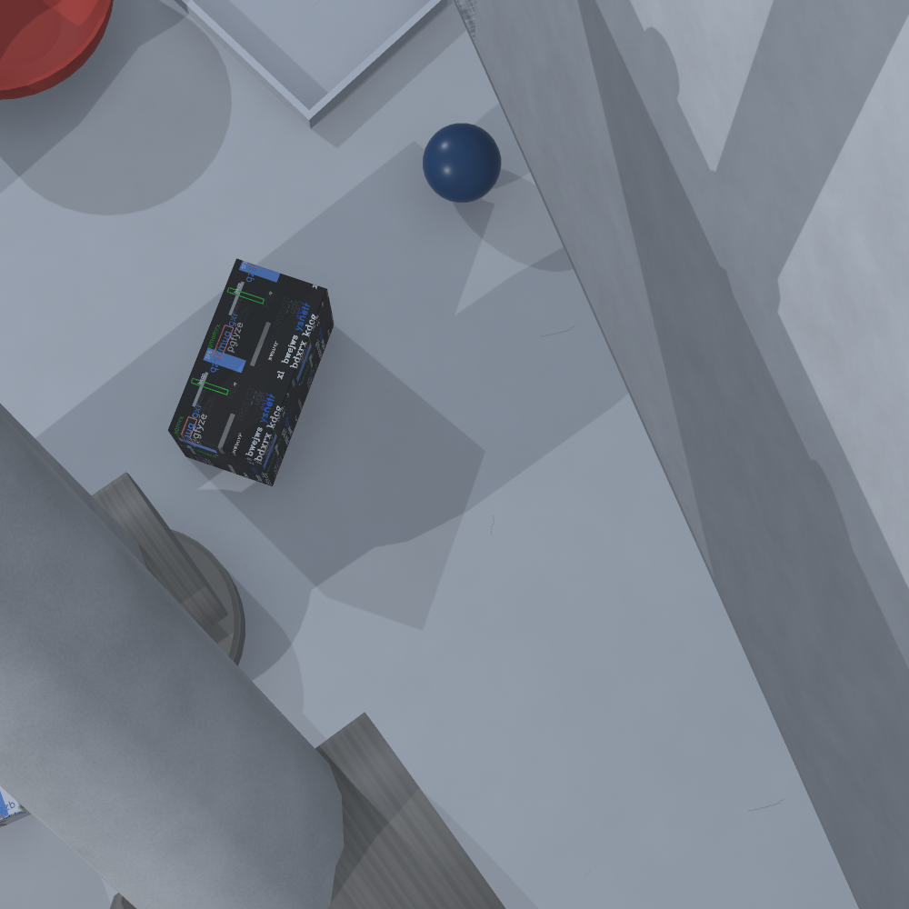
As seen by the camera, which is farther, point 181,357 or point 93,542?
point 181,357

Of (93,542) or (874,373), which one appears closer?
(93,542)

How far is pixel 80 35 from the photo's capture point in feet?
3.832

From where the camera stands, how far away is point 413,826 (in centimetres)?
53.6

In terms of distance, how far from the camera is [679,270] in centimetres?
144.1

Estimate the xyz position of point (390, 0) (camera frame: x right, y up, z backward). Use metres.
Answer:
(-0.049, 0.344, -1.186)

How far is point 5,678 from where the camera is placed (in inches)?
18.07

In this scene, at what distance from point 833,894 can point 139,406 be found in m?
0.582

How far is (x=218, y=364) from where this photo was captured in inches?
40.95

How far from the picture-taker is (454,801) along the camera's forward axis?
1.056 metres

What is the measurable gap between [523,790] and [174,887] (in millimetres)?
574

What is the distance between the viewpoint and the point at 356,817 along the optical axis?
0.541 metres

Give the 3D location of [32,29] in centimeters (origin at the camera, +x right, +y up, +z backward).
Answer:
(-31.7, 31.9, -117.5)

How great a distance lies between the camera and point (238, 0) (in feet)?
3.886

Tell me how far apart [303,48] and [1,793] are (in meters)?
0.577

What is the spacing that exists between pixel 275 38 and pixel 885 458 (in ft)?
1.793

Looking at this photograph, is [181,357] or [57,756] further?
[181,357]
